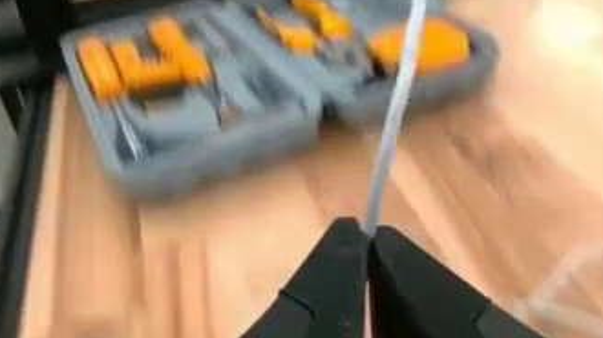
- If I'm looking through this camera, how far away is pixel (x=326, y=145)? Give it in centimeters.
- Roughly 34.0 centimeters
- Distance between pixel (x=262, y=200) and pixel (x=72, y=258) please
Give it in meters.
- Roughly 0.095 meters
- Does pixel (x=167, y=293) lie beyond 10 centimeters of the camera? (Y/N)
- Y
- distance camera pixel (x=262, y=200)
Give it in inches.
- Roughly 12.1 inches
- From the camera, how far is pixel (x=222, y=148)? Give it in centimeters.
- Roughly 30.6 centimeters
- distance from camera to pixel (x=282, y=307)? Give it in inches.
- Roughly 2.8 inches
